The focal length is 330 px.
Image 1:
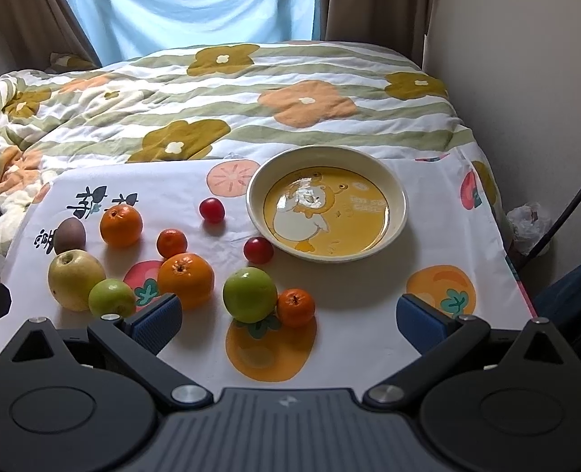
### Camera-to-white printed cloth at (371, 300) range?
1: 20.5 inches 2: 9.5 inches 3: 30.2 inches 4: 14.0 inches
4

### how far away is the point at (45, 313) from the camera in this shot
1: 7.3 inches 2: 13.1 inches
2

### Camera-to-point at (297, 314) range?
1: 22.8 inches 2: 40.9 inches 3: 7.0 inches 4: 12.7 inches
4

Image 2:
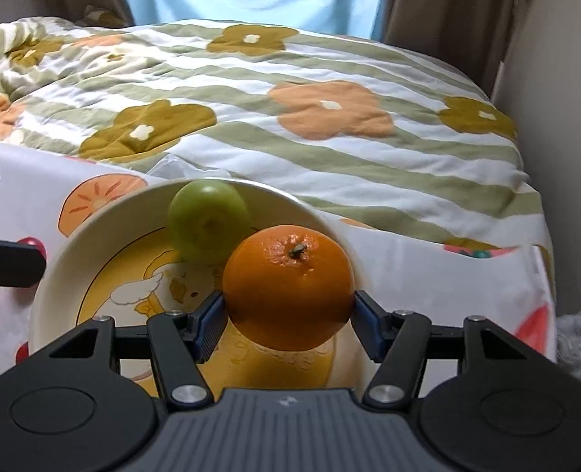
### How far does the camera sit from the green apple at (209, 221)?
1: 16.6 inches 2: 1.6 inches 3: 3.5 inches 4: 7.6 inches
4

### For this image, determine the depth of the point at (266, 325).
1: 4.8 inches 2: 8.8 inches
1

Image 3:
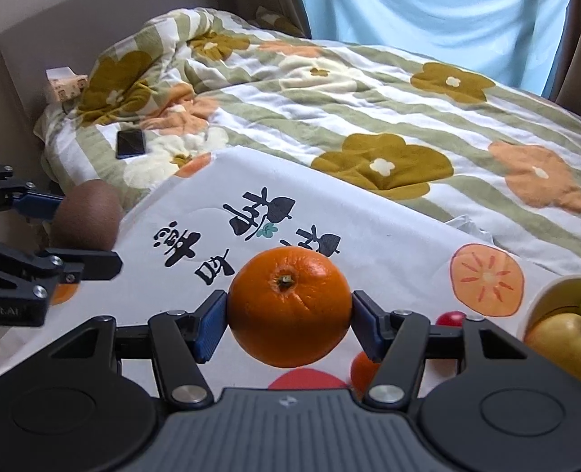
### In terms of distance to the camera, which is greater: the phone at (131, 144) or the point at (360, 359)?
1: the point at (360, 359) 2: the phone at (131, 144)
2

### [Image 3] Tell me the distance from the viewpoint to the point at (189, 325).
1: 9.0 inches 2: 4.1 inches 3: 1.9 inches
2

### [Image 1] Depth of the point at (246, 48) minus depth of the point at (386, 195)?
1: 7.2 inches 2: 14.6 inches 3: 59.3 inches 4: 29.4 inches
4

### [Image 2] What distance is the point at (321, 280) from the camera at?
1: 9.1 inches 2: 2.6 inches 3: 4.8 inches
3

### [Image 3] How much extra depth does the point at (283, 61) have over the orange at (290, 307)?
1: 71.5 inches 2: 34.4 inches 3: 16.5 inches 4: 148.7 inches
2

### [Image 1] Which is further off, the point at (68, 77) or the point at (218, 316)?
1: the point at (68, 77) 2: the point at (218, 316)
1

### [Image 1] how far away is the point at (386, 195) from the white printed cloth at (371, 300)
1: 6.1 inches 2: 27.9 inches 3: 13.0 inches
1

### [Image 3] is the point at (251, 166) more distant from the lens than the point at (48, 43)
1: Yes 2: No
2

